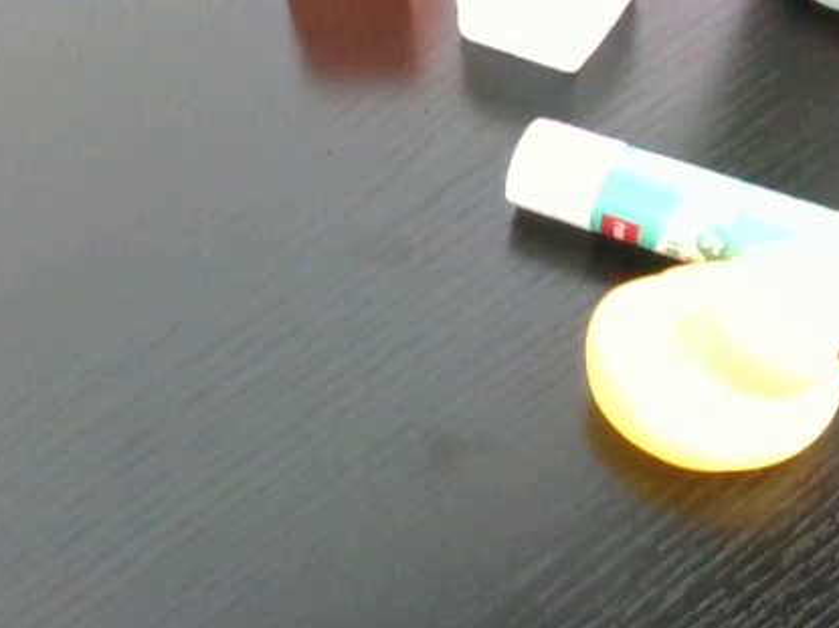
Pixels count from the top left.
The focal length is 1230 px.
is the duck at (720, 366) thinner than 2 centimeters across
No.
